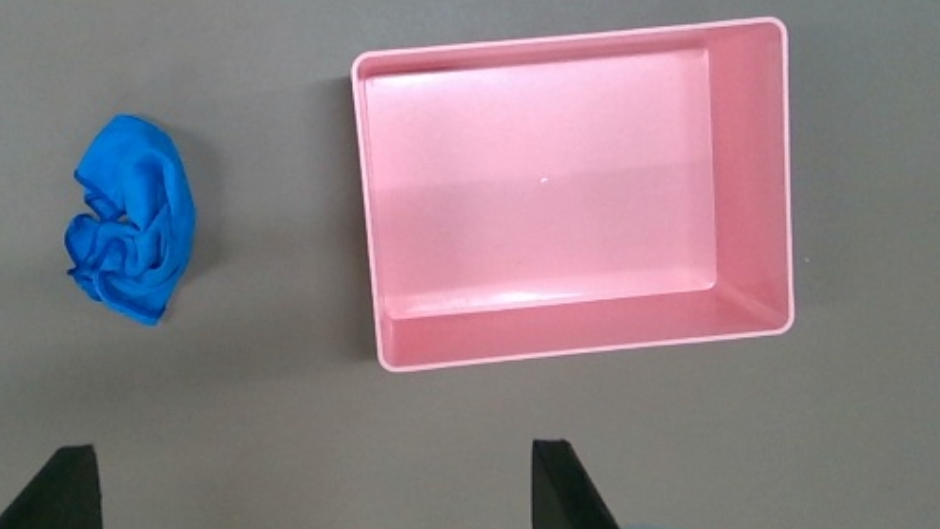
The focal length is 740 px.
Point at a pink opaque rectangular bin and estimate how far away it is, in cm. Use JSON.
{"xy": [573, 192], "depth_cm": 63.6}
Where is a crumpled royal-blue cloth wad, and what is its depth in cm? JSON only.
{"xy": [135, 220], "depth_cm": 58.6}
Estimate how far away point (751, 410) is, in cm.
66.5
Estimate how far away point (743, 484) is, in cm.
67.4
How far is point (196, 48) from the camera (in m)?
0.622
